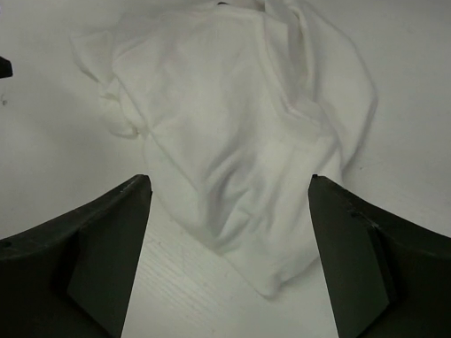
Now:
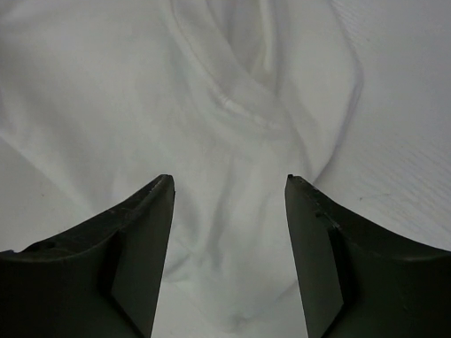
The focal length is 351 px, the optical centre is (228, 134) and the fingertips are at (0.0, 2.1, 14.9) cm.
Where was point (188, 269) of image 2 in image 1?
[243, 236]
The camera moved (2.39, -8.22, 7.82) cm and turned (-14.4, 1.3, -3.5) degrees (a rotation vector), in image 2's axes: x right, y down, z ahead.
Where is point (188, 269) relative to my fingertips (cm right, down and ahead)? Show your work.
In image 1: (243, 236)
Lens distortion: small
With the camera's turn undone = (243, 236) rotated by (14.4, -1.3, 3.5) degrees = (231, 146)
Shift in y = 146 − 269 = -123 px
Pixels from centre = 146 − 134 = 12 px
Depth = (focal length × move down − pixels from centre × move ahead) / shift = (351 × (-8.22) − 12 × 7.82) / (-123) = (-2885.22 − 93.84) / (-123) = -2979.06 / (-123) = 24.2 cm
Right of the camera = (x − centre x) × depth / focal length = (188 − 228) × 24.2 / 351 = -2.8 cm
Down from the camera = (y − centre y) × depth / focal length = (269 − 134) × 24.2 / 351 = 9.3 cm
From the fingertips = (right, down, depth) − fingertips = (-2.8, 9.3, 24.2) − (0.0, 2.1, 14.9) = (-2.8, 7.2, 9.3) cm
Would closing now pinch that exact spot? no
